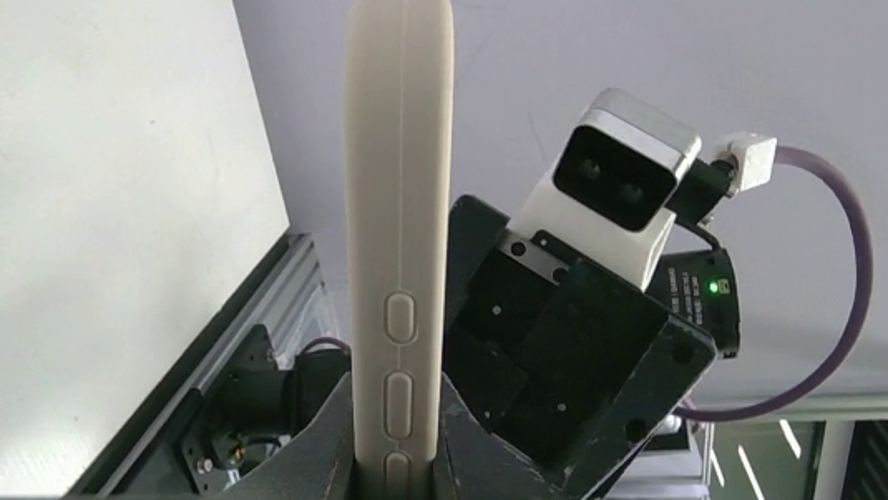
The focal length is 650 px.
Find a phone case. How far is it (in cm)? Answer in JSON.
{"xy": [399, 147], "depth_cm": 7.8}
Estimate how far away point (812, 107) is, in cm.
69.1
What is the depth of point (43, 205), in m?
0.413
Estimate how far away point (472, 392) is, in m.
0.256
